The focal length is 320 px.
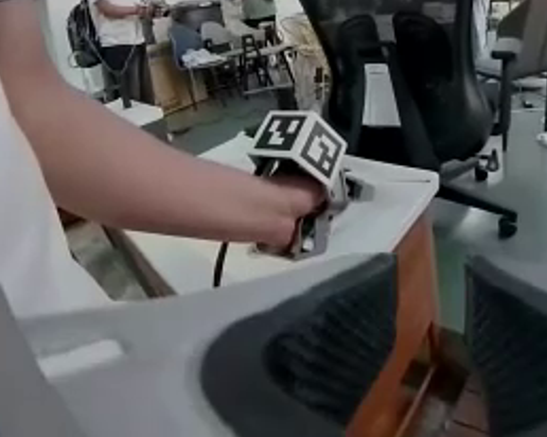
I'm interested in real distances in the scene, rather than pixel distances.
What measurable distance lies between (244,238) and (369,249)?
188 mm

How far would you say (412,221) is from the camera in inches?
19.00

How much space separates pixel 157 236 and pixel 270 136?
37.5 cm

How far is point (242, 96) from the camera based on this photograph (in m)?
3.367

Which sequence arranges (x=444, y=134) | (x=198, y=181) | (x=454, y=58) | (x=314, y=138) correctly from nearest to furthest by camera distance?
1. (x=198, y=181)
2. (x=314, y=138)
3. (x=454, y=58)
4. (x=444, y=134)

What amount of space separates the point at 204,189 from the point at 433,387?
2.959 ft

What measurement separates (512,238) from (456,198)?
242 millimetres

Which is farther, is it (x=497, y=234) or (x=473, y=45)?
(x=497, y=234)

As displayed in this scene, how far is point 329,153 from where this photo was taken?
370 mm

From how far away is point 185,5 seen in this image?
3131mm

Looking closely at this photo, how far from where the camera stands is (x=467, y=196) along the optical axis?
959 millimetres

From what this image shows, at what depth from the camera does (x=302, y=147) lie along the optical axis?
347 millimetres

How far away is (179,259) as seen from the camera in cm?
58.3

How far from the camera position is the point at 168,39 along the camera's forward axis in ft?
10.326

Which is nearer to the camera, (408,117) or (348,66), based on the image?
(408,117)

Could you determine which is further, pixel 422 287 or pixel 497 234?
pixel 497 234

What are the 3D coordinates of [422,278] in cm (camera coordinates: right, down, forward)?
(28.7, 13.8, 63.3)

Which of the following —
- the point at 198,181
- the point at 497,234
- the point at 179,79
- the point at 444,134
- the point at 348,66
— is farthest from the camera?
the point at 179,79

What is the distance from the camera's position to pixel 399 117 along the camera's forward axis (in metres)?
0.685

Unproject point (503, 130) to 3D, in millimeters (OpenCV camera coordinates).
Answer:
(639, -220, 732)

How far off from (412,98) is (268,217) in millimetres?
515

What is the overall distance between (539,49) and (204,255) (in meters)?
1.398

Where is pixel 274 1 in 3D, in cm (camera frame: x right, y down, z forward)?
(-19.6, -256.5, 351.0)
